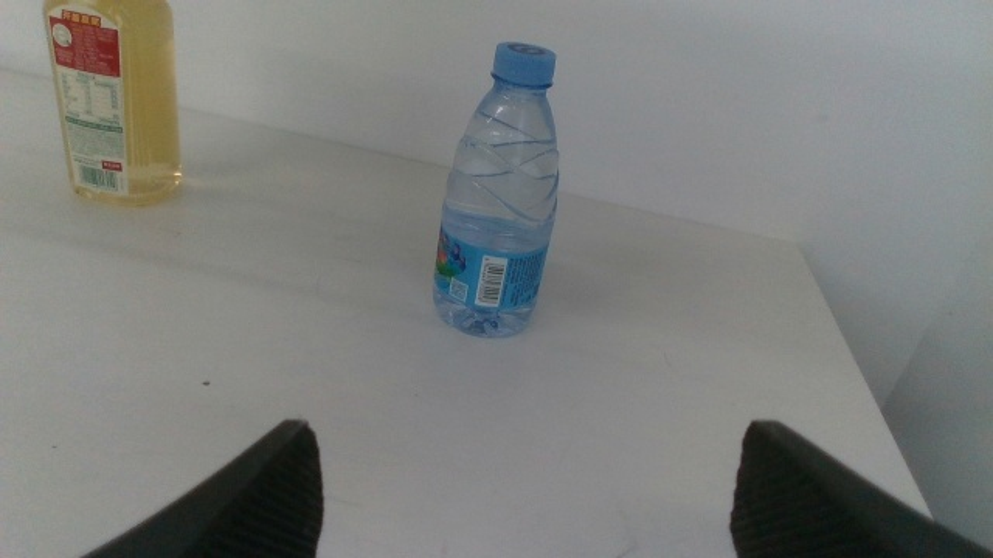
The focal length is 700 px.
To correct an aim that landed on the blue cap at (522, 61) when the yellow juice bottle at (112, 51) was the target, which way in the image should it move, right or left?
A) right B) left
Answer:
B)
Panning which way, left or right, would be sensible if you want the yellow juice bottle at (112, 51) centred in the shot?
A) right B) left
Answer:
B)
